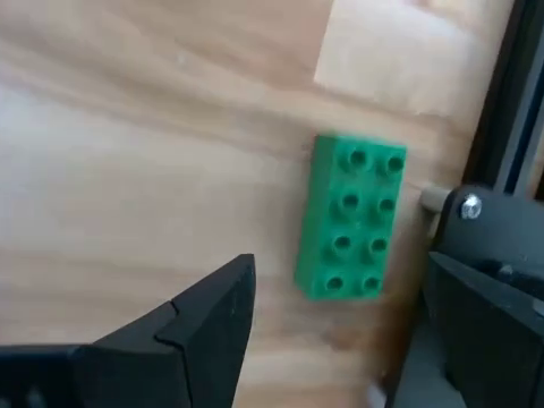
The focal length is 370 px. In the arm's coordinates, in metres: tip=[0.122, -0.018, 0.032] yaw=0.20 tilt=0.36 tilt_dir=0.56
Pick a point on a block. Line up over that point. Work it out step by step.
Block: at (358, 164)
Going straight down, the gripper lands at: (297, 224)
Offset right in the picture ≈ 0.020 m
Offset up in the picture ≈ 0.025 m
Picture right, in the arm's axes = (cos(yaw), sin(yaw)) = (cos(0.20), sin(0.20)) = (0.980, 0.199)
Picture up, in the arm's axes = (-sin(yaw), cos(yaw)) = (-0.199, 0.980)
Move = offset right × picture right + offset up × picture up = 0.020 × (0.980, 0.199) + 0.025 × (-0.199, 0.980) = (0.015, 0.028) m
New position = tip + move = (0.122, -0.018) + (0.015, 0.028) = (0.137, 0.010) m
Length of the move = √(0.015² + 0.028²) = 0.032 m
Lined up before the move (within 0.02 m)? 0.032 ≥ 0.02, so no
